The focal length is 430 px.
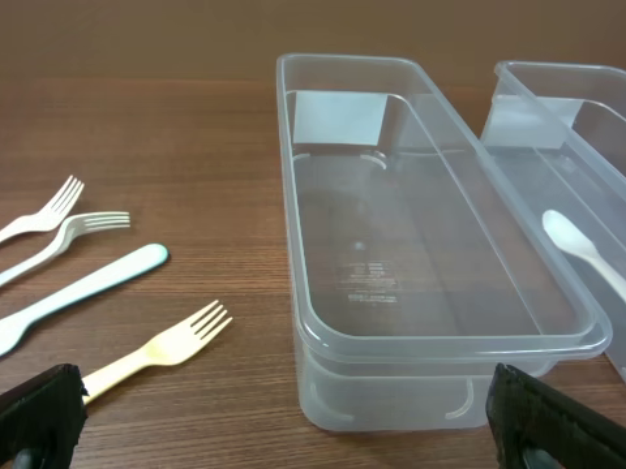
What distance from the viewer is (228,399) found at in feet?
0.79

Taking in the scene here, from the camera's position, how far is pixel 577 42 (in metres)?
0.60

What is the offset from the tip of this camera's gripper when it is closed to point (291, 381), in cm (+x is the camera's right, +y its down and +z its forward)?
(-0.7, 5.4, 15.7)

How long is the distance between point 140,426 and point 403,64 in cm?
35.8

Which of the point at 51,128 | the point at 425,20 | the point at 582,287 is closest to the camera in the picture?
the point at 582,287

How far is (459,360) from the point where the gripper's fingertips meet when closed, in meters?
0.11

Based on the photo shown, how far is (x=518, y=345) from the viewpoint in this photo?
17.7 centimetres

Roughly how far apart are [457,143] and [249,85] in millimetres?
336

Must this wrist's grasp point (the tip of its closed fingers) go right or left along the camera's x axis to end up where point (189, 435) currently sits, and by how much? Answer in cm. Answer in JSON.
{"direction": "left", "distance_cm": 6.0}

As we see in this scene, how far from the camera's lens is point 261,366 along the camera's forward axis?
0.844 ft

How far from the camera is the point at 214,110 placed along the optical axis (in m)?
0.50

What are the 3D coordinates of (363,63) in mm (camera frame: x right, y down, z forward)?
(45, -158, 392)

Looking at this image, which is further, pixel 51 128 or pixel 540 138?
pixel 51 128

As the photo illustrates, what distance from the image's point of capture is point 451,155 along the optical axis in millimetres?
332

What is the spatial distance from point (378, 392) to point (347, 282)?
121mm

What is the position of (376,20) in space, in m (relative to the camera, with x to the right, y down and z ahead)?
(0.080, -0.276, 0.549)

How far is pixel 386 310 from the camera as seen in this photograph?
0.30 metres

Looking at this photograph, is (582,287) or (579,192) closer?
(582,287)

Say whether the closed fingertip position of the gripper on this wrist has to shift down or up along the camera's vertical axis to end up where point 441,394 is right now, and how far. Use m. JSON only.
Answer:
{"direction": "down", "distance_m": 0.044}

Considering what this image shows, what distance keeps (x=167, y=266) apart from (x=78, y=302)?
0.06 meters

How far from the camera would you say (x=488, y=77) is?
0.62m

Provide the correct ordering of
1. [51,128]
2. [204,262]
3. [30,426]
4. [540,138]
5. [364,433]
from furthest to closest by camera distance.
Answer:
[51,128] > [540,138] > [204,262] > [364,433] > [30,426]

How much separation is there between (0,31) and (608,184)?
0.66 metres

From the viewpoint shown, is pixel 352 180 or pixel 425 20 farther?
pixel 425 20

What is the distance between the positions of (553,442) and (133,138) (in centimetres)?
45.3

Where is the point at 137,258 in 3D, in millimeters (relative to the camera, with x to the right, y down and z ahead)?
(-128, 18, 300)

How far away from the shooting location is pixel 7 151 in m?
0.40
